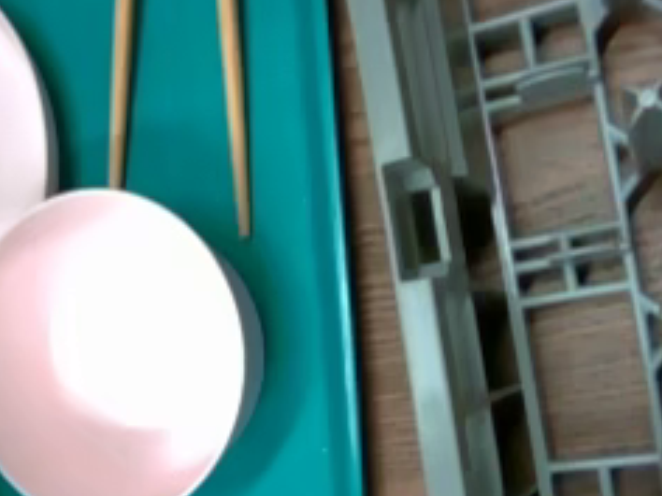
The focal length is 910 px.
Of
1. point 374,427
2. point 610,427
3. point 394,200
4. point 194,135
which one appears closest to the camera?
point 394,200

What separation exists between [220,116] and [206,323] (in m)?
0.082

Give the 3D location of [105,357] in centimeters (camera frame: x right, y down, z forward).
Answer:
(-9.1, 4.4, 35.7)

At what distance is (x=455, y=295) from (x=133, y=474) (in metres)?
0.163

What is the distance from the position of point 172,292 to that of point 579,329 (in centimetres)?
14.7

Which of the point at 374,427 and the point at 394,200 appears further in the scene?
the point at 374,427

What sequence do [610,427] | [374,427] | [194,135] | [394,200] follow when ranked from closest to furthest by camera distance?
[394,200] < [610,427] < [374,427] < [194,135]

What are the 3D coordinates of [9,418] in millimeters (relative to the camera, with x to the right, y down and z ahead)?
(-125, 66, 338)

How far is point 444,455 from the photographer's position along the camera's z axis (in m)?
0.221

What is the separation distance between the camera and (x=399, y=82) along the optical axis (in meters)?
0.234

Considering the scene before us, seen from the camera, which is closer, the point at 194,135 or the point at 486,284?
the point at 486,284

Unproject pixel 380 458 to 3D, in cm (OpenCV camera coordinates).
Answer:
(1.7, 7.6, 32.9)

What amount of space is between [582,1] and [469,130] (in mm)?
53

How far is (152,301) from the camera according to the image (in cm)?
35.0

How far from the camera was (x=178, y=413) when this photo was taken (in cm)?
34.6

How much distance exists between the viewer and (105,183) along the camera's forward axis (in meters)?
0.375

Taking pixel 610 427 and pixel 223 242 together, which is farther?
pixel 223 242

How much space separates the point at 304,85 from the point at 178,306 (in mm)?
96

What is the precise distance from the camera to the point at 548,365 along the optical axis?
1.011ft

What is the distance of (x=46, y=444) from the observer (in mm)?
341

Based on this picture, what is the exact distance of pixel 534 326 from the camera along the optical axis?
310mm

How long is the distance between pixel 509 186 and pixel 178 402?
14.5cm

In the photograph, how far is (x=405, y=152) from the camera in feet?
0.754
